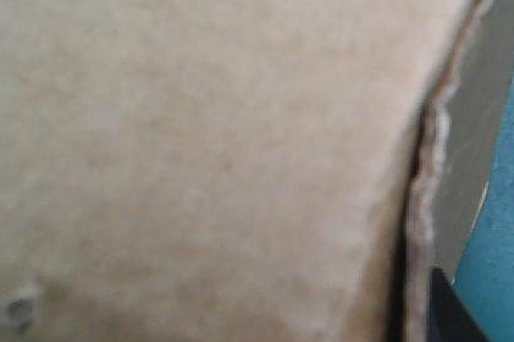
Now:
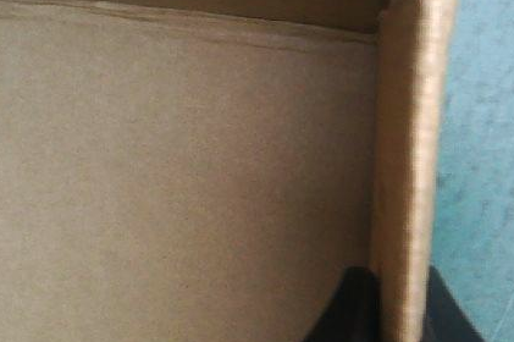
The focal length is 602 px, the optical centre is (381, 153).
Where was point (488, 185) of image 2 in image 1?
out of view
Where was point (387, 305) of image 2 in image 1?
on the gripper
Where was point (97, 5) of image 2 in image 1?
out of view
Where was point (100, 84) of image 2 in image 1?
out of view
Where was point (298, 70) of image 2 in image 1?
out of view
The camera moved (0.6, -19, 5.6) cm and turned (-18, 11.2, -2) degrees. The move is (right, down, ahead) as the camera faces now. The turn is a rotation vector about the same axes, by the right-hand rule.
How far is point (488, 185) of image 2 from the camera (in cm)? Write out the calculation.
Match in image 1: out of view, so can't triangulate
Depth by eye ≈ 18.3 cm
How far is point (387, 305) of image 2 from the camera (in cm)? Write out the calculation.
Match in image 1: it moves with the camera, so can't triangulate
Depth by eye ≈ 9.8 cm
